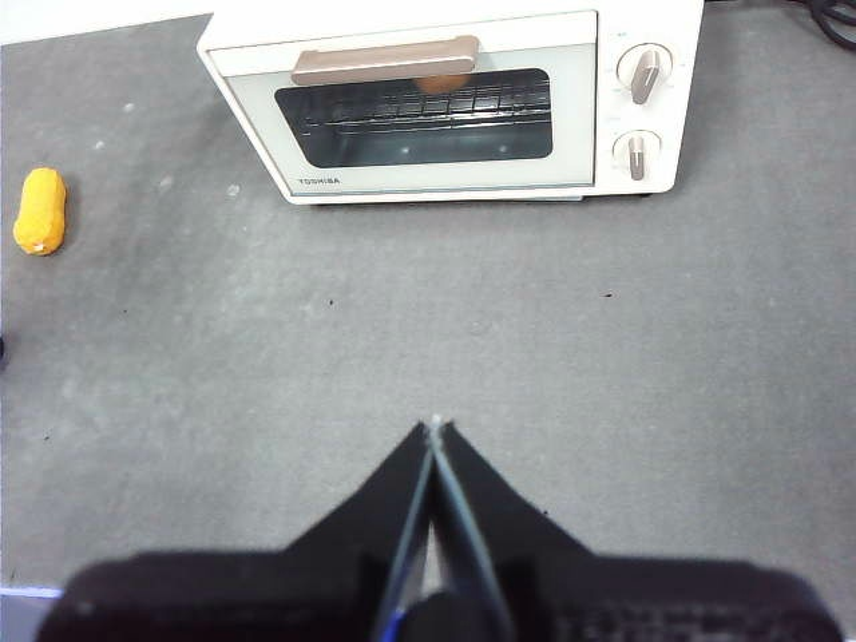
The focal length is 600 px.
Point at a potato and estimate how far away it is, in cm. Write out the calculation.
Position in the image: (440, 82)
Endpoints: (418, 87), (466, 81)
Span in the image = √((466 - 418)² + (87 - 81)²) = 48 px
Physical span ≈ 3.8 cm
Depth = focal length · physical span / span in the image = 600 · 3.8 / 48 = 47.5 cm
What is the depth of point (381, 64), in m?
0.423
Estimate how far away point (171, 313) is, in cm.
58.9
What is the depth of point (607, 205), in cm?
56.1
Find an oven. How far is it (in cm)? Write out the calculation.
Position in the image: (587, 121)
Endpoints: (228, 102), (688, 102)
Span in the image = 688 - 228 = 460 px
Physical span ≈ 36.2 cm
Depth = focal length · physical span / span in the image = 600 · 36.2 / 460 = 47.2 cm
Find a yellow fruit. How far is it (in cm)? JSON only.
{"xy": [40, 210], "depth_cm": 65.8}
